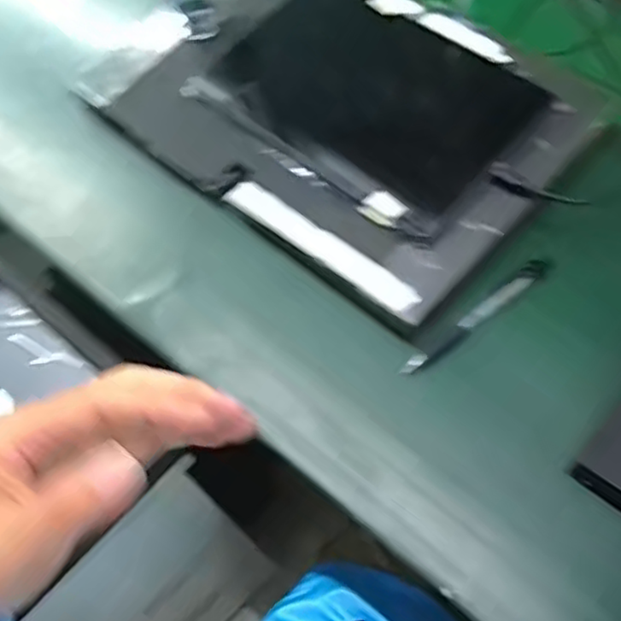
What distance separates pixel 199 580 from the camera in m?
0.807

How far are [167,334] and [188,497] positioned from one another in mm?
277

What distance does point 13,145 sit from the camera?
2.015 ft

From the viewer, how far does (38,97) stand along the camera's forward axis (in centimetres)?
62.4

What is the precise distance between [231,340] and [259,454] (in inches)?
13.34

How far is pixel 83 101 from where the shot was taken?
0.603 m

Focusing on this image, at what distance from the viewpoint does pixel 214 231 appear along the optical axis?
1.779 feet

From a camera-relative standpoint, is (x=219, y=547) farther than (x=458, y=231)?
Yes

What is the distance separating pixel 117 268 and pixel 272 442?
0.708 feet

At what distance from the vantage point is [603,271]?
0.465 m

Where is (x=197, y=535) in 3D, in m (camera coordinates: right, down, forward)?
(-0.132, 0.263, 0.749)

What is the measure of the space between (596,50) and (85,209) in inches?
17.31

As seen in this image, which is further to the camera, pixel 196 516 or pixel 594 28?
pixel 196 516

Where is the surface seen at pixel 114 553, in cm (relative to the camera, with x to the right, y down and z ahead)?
(-20.2, 25.1, 66.5)

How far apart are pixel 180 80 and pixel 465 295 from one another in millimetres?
311

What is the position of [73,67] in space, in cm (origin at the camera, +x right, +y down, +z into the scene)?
(-20.7, -21.0, 62.0)

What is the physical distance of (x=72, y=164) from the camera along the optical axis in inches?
23.42

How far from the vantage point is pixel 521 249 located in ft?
1.599

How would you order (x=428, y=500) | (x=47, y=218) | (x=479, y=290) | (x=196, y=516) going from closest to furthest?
(x=428, y=500), (x=479, y=290), (x=47, y=218), (x=196, y=516)

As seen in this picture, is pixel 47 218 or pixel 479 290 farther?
pixel 47 218

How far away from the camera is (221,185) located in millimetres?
538

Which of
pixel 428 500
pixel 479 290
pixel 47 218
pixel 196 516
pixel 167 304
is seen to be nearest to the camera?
pixel 428 500

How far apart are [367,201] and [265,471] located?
44.2 cm
